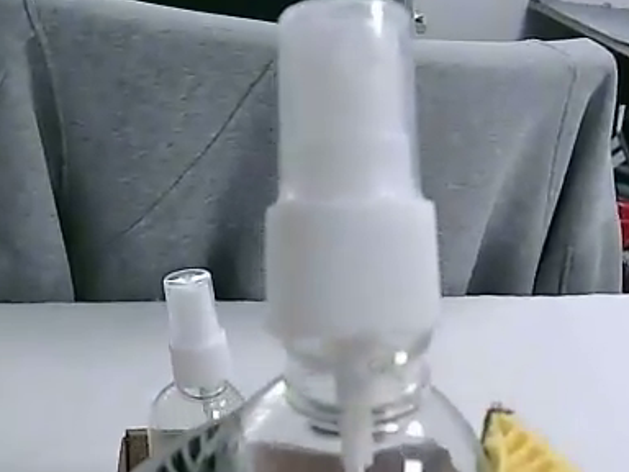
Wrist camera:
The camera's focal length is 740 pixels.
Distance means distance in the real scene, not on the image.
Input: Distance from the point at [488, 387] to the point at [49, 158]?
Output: About 35.5 cm, straight-line.
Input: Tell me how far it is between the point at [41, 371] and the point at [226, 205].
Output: About 19.2 cm.
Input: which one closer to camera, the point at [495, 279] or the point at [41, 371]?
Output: the point at [41, 371]
